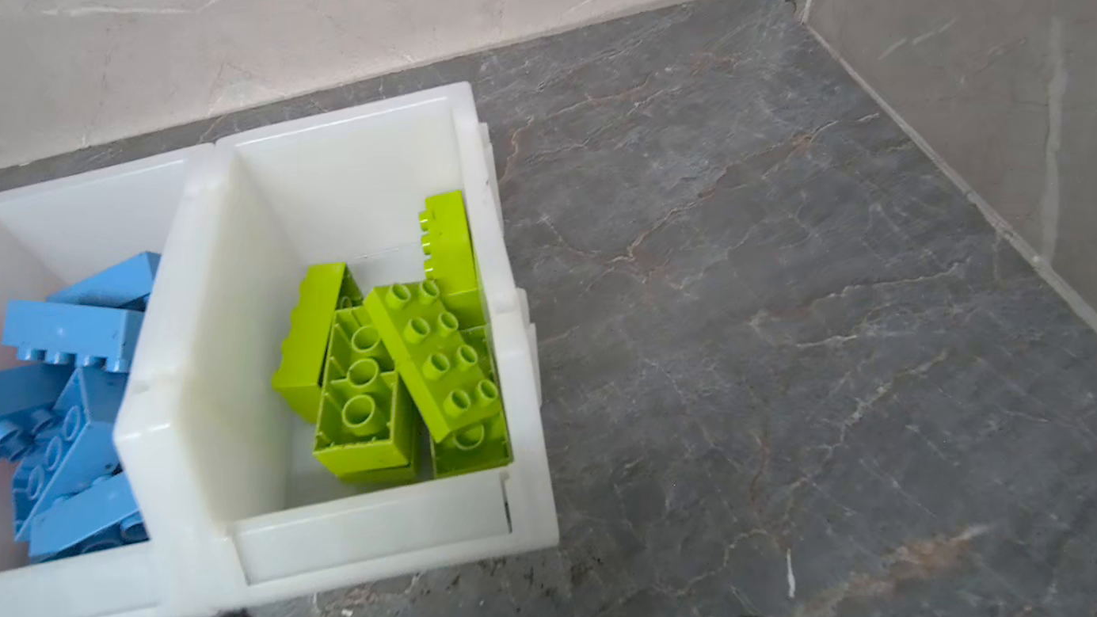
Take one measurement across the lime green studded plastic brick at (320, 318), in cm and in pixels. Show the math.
True size ≈ 6.5 cm
Endpoints: (289, 403), (341, 263)
Apparent size = sqrt((341 - 289)^2 + (403 - 263)^2) = 149 px
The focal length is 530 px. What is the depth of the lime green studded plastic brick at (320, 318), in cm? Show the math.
Distance = focal length * true size / apparent size = 530 * 6.5 / 149 = 23.1 cm
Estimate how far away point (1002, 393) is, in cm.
20.9
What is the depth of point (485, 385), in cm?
21.4
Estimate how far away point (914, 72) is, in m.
0.35
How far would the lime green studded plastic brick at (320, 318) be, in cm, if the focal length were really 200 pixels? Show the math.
Distance = focal length * true size / apparent size = 200 * 6.5 / 149 = 8.7 cm
